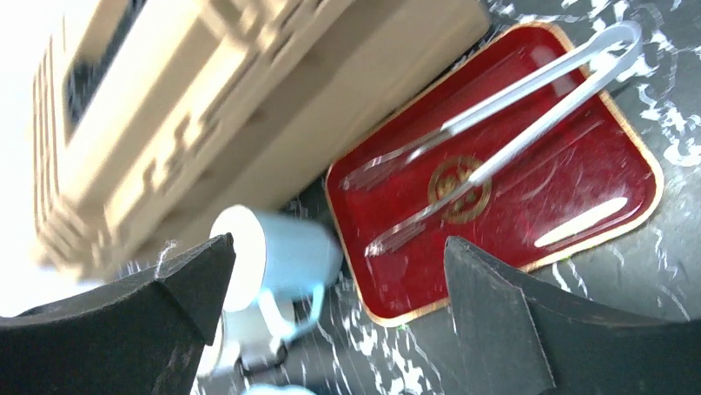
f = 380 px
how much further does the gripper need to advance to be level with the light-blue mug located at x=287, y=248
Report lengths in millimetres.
88 mm forward.
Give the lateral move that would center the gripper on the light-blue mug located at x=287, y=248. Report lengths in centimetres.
That's 4.8 cm to the left.
